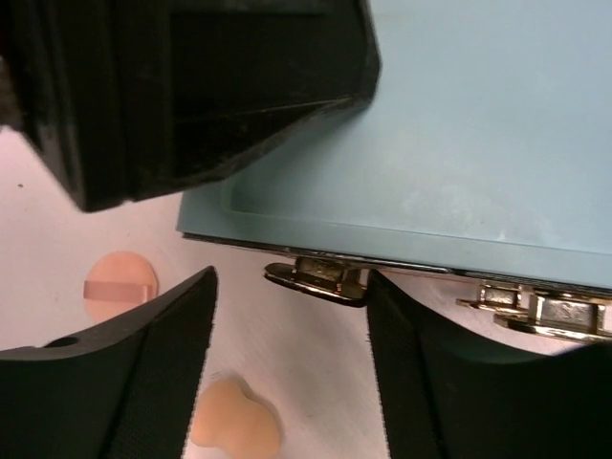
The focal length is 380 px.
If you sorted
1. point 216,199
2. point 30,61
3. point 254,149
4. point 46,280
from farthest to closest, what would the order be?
point 46,280, point 216,199, point 254,149, point 30,61

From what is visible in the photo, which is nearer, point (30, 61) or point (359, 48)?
point (30, 61)

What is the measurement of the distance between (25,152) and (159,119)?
35.1 centimetres

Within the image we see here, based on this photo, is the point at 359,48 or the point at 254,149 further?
the point at 359,48

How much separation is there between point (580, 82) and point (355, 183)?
0.203 ft

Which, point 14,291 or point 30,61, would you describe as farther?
point 14,291

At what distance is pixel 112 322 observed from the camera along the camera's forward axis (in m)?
0.091

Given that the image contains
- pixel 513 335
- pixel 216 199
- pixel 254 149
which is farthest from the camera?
pixel 513 335

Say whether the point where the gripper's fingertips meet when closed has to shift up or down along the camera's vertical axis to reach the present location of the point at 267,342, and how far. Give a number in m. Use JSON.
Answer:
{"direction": "down", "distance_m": 0.056}

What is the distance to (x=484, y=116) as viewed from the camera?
0.321 feet

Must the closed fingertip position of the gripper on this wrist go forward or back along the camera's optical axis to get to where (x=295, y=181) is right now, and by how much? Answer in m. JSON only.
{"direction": "back", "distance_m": 0.042}

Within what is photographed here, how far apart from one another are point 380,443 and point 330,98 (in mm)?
217

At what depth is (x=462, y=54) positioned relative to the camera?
0.332ft

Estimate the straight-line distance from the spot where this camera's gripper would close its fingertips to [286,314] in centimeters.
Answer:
10.8

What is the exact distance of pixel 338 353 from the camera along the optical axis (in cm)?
24.1

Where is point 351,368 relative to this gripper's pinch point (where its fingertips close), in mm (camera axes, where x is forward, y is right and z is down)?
(89, 35, 68)

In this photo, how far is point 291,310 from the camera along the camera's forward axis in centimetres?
25.0

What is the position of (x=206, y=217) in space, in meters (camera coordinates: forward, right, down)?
(0.110, -0.029, -0.005)

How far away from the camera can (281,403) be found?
244 millimetres

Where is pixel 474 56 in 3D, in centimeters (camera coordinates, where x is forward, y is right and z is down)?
(10.0, 4.6, -4.8)

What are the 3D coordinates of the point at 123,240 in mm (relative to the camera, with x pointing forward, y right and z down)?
(282, -138, 4)

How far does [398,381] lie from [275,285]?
0.542ft

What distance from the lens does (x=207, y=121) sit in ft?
0.202

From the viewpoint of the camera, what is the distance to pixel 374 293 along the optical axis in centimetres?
12.7

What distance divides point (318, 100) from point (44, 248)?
11.85 inches

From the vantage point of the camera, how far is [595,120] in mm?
92
